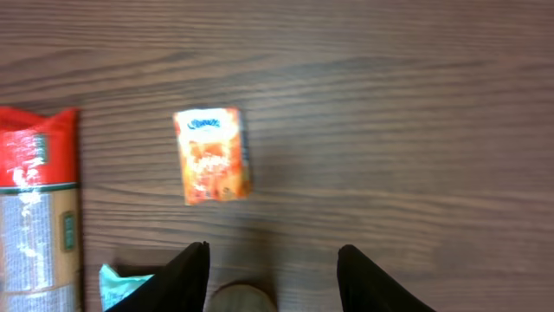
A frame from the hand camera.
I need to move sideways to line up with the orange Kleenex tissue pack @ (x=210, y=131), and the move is 51mm to the left.
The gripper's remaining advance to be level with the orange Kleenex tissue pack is 135mm.
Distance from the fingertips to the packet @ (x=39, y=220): 223mm.
